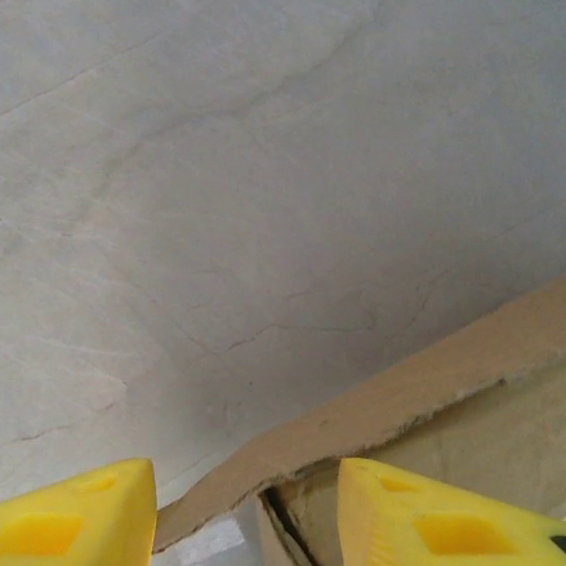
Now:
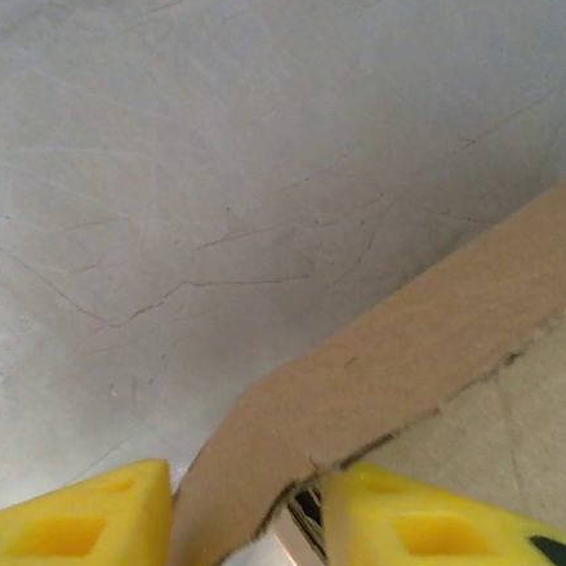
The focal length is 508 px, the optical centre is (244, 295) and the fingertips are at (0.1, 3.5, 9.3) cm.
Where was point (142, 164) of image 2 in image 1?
[247, 230]
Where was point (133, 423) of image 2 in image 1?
[222, 437]
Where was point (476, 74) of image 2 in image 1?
[512, 176]
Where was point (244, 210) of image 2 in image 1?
[322, 271]
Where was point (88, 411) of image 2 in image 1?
[187, 423]
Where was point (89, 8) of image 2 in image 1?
[219, 117]
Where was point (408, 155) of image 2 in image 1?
[455, 237]
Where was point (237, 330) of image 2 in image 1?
[312, 367]
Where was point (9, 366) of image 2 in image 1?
[132, 378]
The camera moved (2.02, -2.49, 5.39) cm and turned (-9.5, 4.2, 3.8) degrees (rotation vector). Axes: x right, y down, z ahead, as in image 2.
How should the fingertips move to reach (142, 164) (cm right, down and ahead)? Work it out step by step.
In image 1: (247, 230)
Lens distortion: small
With the camera's turn undone = (247, 230) rotated by (9.5, -4.2, -3.8) degrees = (202, 143)
Shift in x = 202 - 142 = 60 px
Pixels from centre = 202 - 244 = -42 px
Depth = (focal length * move right - pixels from centre * move ahead) / shift = (508 * 2.02 - (-42) * 5.39) / 60 = (1026.16 - (-226.38)) / 60 = 1252.54 / 60 = 20.9 cm
Right of the camera = (x - centre x) * depth / focal length = (142 - 244) * 20.9 / 508 = -4.2 cm
Down from the camera = (y - centre y) * depth / focal length = (164 - 295) * 20.9 / 508 = -5.4 cm
From the fingertips = (right, down, depth) - fingertips = (-4.2, -5.4, 20.9) - (0.1, 3.5, 9.3) = (-4.3, -8.9, 11.6) cm
Between the fingers? no
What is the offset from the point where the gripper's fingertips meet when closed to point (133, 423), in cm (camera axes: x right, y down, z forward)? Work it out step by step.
In image 1: (222, 437)
Lens distortion: small
With the camera's turn undone = (222, 437) rotated by (9.5, -4.2, -3.8) degrees = (192, 352)
Shift in y = 352 - 423 = -71 px
Pixels from centre = 352 - 295 = 57 px
Depth = (focal length * move down - pixels from centre * move ahead) / shift = (508 * (-2.49) - 57 * 5.39) / (-71) = (-1264.92 - 307.23) / (-71) = -1572.15 / (-71) = 22.1 cm
Right of the camera = (x - centre x) * depth / focal length = (133 - 244) * 22.1 / 508 = -4.8 cm
Down from the camera = (y - centre y) * depth / focal length = (423 - 295) * 22.1 / 508 = 5.6 cm
From the fingertips = (right, down, depth) - fingertips = (-4.8, 5.6, 22.1) - (0.1, 3.5, 9.3) = (-4.9, 2.1, 12.8) cm
Between the fingers? no
